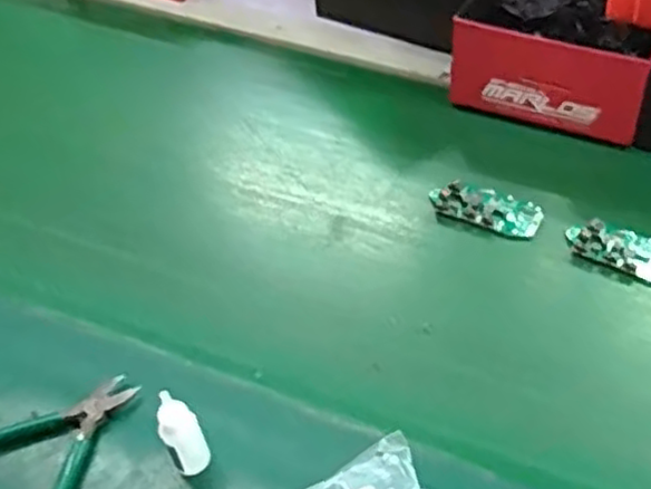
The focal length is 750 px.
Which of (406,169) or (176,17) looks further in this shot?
(176,17)

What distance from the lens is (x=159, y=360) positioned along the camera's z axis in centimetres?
56.3

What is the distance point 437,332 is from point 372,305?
2.20 inches

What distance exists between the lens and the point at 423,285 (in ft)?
1.957

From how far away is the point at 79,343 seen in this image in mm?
580

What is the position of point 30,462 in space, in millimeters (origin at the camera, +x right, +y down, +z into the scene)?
(-181, 138, 512)

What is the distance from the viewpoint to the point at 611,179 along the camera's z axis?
0.682m

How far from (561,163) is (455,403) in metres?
0.299

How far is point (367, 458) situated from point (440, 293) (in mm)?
173

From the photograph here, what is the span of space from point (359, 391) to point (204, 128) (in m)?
0.357

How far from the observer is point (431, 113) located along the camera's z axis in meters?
0.776

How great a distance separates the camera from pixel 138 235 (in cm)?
67.5

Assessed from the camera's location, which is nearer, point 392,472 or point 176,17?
point 392,472

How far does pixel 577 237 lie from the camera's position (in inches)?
23.85

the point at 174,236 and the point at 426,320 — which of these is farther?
the point at 174,236

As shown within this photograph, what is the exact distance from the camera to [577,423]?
495 mm

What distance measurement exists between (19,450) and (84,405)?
0.148ft

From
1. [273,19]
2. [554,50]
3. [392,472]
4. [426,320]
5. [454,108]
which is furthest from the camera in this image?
[273,19]

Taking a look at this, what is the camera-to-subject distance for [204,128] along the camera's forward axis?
775mm

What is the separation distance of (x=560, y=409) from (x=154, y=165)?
0.448 metres

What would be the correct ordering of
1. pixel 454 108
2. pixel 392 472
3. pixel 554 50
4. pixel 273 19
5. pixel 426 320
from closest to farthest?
pixel 392 472, pixel 426 320, pixel 554 50, pixel 454 108, pixel 273 19

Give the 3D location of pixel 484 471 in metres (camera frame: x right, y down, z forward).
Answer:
(0.103, 0.147, 0.475)

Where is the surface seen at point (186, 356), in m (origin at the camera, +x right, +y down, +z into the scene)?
(-0.096, 0.081, 0.566)
